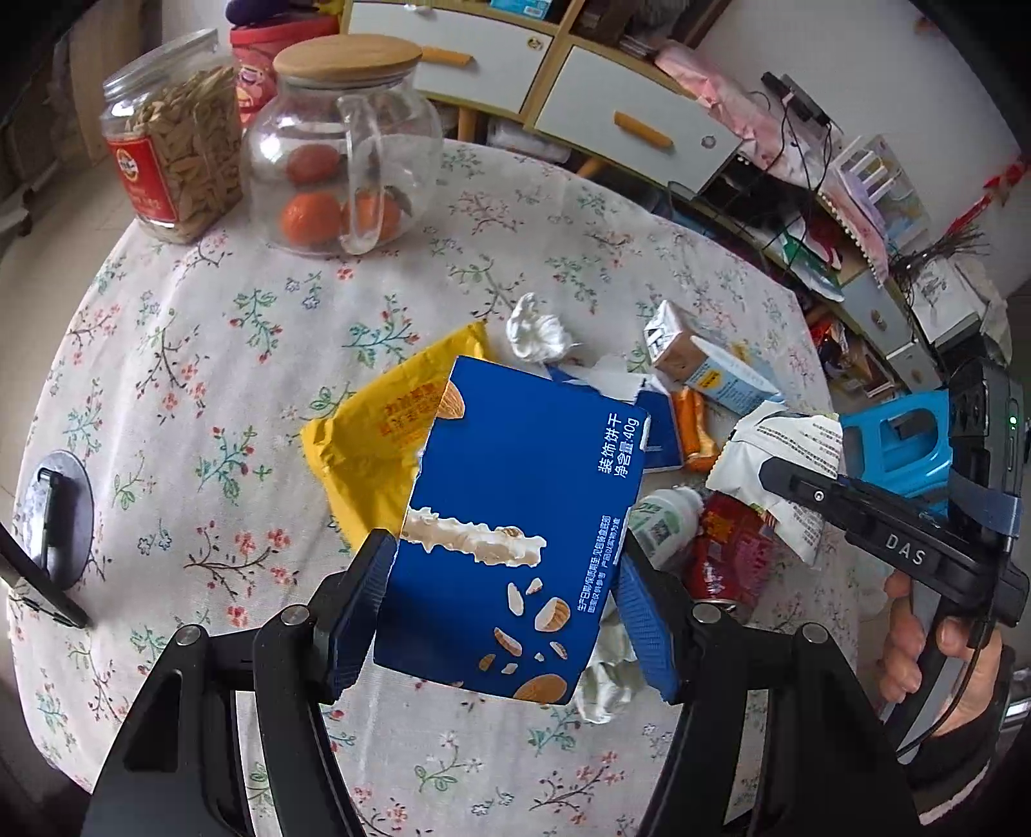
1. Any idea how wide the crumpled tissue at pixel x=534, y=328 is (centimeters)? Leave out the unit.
4
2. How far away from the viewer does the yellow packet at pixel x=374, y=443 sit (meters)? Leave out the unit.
0.18
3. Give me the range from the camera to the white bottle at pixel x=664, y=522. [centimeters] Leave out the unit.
19
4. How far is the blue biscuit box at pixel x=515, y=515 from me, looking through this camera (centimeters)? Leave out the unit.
10
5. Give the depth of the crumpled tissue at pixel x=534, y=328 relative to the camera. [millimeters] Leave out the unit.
222
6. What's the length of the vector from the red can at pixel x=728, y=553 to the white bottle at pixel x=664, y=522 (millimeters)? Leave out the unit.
64
